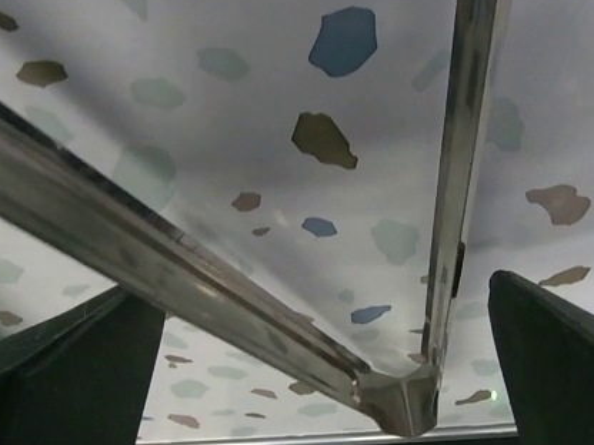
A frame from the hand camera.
[request] Check: pixel (331, 119) nearer than 50 mm to camera? Reply YES or NO.
[reply] NO
[request] In three-dimensional space, how far apart are pixel (331, 119) and pixel (409, 126)? Answer in a sentence.
[reply] The 3D distance between pixel (331, 119) and pixel (409, 126) comes to 17 mm.
[request] How far is pixel (72, 23) away from pixel (557, 261)? Answer in a sentence.
[reply] In the real scene, pixel (72, 23) and pixel (557, 261) are separated by 136 mm, point to point.
[request] Does the gap between the lens and pixel (570, 297) exceed 90 mm? Reply YES or NO.
[reply] YES
[request] Pixel (156, 414) nearer to the lens than pixel (544, 161)? Reply YES or NO.
[reply] NO
